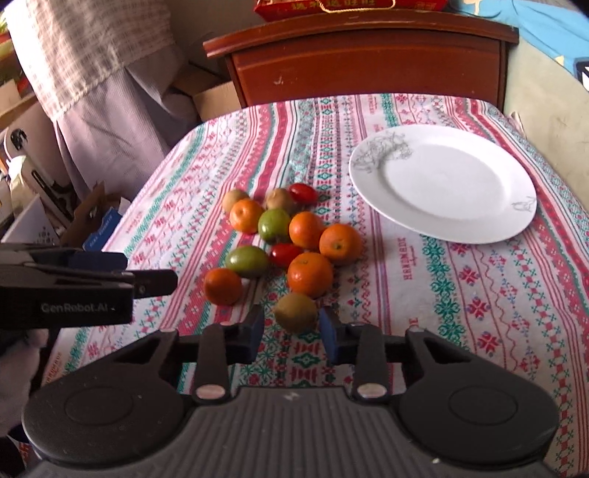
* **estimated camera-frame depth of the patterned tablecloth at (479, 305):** 0.155 m
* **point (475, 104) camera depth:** 0.322 m
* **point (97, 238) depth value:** 0.435 m
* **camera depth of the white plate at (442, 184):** 0.239 m
